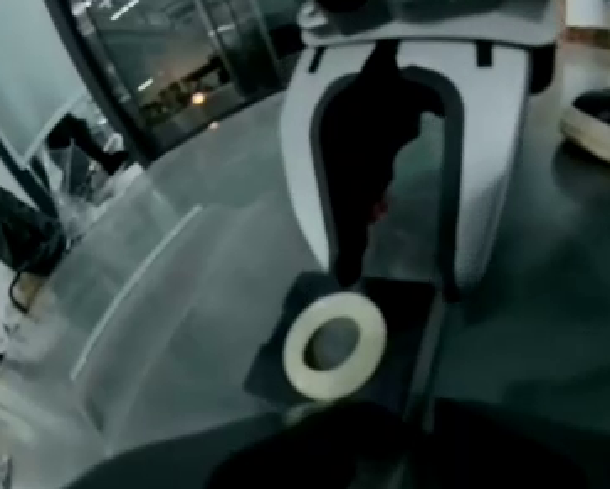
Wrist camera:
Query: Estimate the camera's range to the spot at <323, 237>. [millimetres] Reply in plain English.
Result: In this image, the depth of the spot at <323, 237> is roughly 127 mm.
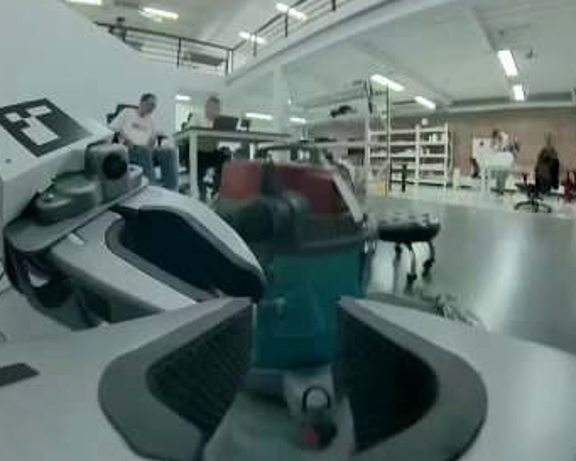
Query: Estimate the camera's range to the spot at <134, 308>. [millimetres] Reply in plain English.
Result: In this image, the depth of the spot at <134, 308> is roughly 118 mm.
